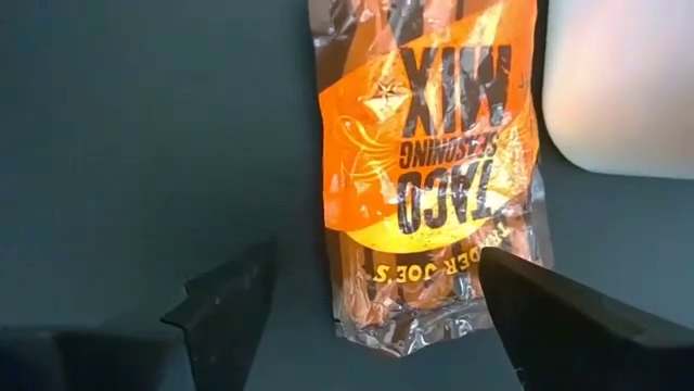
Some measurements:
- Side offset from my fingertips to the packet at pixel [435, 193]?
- 1.3 centimetres to the right.
